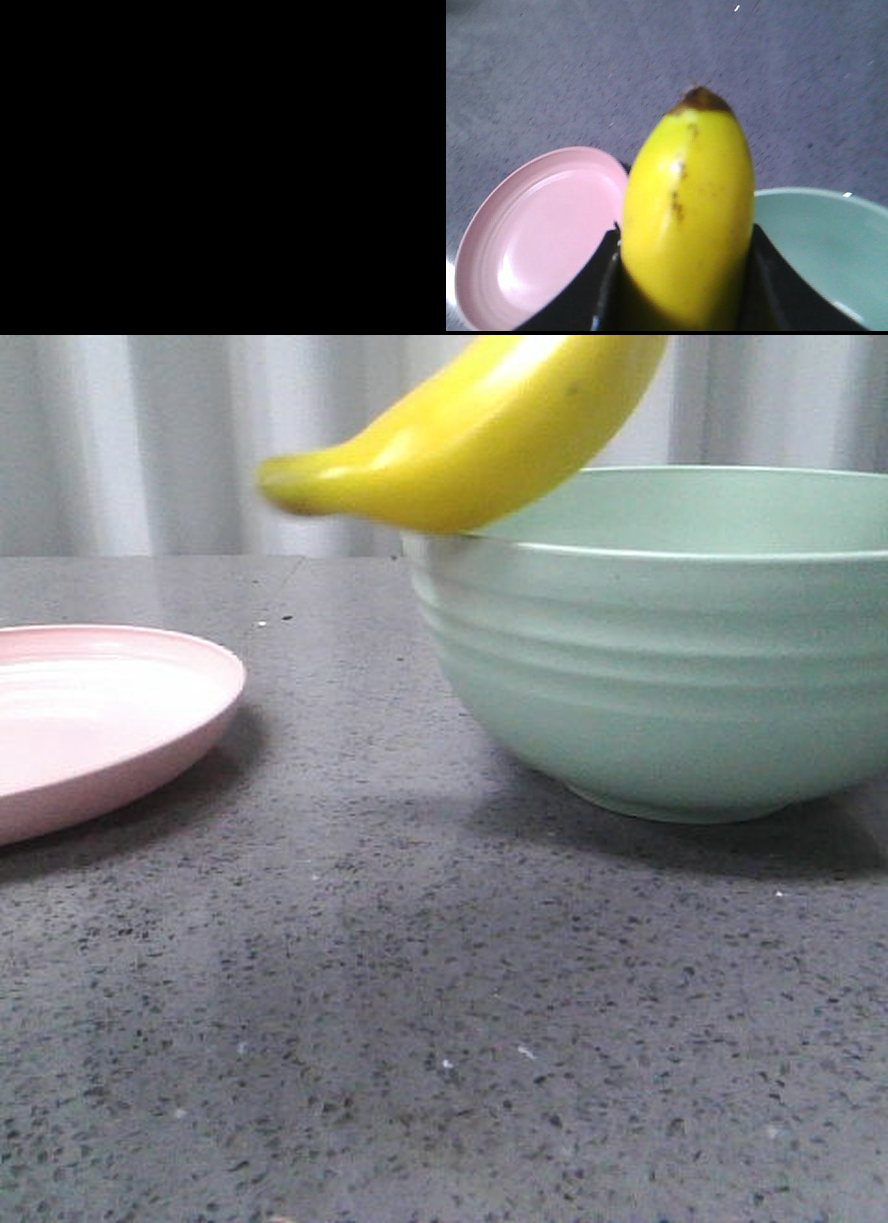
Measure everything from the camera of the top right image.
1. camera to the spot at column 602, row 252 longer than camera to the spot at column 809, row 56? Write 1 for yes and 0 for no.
0
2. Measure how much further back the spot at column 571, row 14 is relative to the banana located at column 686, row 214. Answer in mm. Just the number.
599
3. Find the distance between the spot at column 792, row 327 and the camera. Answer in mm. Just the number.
68
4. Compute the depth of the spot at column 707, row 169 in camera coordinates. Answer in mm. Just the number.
92
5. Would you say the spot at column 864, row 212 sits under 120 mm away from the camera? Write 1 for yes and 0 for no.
0
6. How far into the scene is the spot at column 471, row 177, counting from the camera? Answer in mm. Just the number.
498
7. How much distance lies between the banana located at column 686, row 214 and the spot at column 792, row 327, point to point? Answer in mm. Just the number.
33
